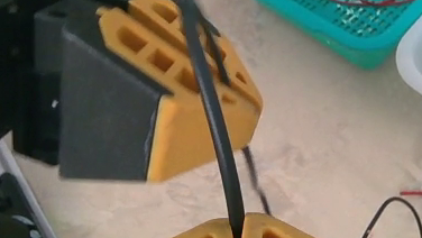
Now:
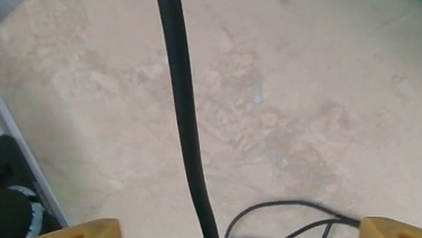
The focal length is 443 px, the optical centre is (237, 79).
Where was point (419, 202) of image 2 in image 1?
[357, 222]
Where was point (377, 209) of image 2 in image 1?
[323, 229]
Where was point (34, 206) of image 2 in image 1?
[32, 233]
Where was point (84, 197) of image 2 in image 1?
[77, 225]
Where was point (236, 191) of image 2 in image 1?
[211, 217]
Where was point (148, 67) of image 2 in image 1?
hidden
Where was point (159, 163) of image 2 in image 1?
[146, 195]
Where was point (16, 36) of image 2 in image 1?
hidden
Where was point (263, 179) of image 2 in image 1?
hidden
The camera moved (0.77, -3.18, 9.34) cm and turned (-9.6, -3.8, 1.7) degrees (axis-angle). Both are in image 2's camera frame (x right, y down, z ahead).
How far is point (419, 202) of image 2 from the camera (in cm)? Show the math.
Same point in image 1: (357, 222)
Lens distortion: small
Corrected for the turn = (357, 222) rotated by (9.6, 3.8, -1.7) degrees = (387, 142)
Disparity in y = 142 − 202 = -60 px
Pixels from centre = 142 − 79 = 63 px
Depth = (focal length × move down − pixels from centre × move ahead) ÷ disparity = (443 × (-3.18) − 63 × 9.34) ÷ (-60) = (-1408.74 − 588.42) ÷ (-60) = -1997.16 ÷ (-60) = 33.3 cm
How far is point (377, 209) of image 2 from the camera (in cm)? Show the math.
Same point in image 1: (323, 229)
Lens distortion: small
Corrected for the turn = (323, 229) rotated by (9.6, 3.8, -1.7) degrees = (353, 149)
Disparity in y = 149 − 209 = -60 px
Pixels from centre = 149 − 79 = 70 px
Depth = (focal length × move down − pixels from centre × move ahead) ÷ disparity = (443 × (-3.18) − 70 × 9.34) ÷ (-60) = (-1408.74 − 653.8) ÷ (-60) = -2062.54 ÷ (-60) = 34.4 cm
